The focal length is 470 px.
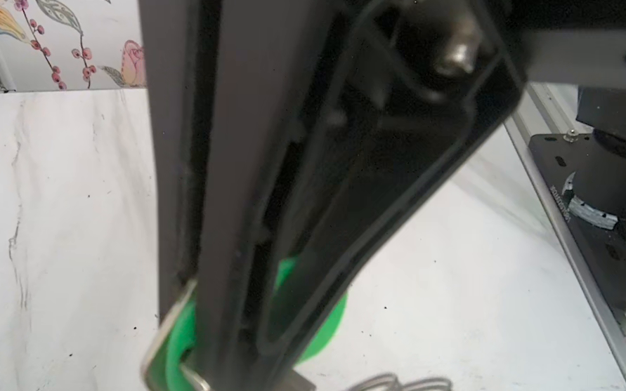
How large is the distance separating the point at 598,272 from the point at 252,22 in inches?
15.90

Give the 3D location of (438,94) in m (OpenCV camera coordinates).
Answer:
(0.021, -0.016, 0.088)

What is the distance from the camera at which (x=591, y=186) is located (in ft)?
1.380

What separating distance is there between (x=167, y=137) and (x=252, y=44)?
0.073 feet

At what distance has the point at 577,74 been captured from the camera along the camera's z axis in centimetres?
9.5

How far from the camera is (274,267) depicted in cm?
7.3

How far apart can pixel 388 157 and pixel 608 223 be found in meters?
0.390

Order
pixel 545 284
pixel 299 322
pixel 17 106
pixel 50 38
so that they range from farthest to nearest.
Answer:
pixel 50 38 > pixel 17 106 > pixel 545 284 > pixel 299 322

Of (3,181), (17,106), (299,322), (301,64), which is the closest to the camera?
(301,64)

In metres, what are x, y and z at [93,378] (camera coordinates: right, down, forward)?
(-0.160, 0.124, 0.316)

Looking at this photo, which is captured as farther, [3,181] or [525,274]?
[3,181]

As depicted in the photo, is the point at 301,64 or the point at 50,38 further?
the point at 50,38

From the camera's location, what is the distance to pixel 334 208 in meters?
0.093

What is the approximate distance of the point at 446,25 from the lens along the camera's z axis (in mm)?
81

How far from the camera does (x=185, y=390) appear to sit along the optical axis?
0.074 m

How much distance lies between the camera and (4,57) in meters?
0.692

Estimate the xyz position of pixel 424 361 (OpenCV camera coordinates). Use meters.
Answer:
(0.072, 0.107, 0.339)

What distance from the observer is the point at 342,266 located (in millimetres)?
88

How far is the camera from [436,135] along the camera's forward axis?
0.307ft

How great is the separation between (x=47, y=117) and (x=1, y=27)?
0.679ft

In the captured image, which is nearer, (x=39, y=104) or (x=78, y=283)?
(x=78, y=283)

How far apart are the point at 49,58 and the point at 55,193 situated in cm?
33.4
